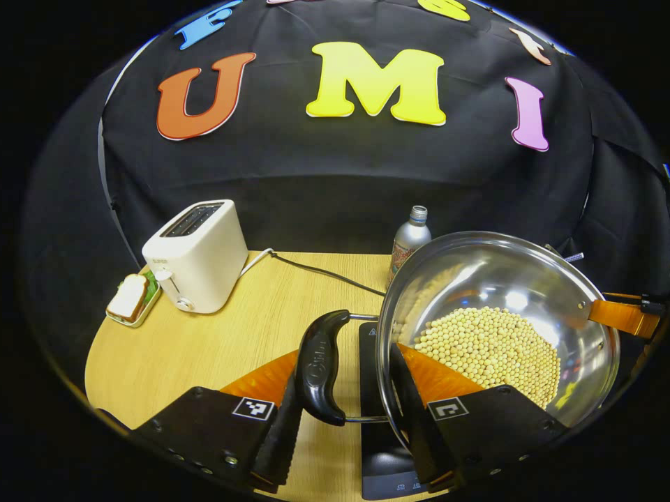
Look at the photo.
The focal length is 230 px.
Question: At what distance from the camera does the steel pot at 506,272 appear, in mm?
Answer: The depth is 202 mm.

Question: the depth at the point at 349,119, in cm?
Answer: 44.2 cm.

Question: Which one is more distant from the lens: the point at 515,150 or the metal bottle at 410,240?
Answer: Probably the point at 515,150.

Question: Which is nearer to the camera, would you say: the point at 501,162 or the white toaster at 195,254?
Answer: The white toaster at 195,254 is the nearer one.

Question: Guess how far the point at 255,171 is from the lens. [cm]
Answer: Estimated at 51.2 cm.

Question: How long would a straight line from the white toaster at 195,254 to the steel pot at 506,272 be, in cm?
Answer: I get 42.8 cm.

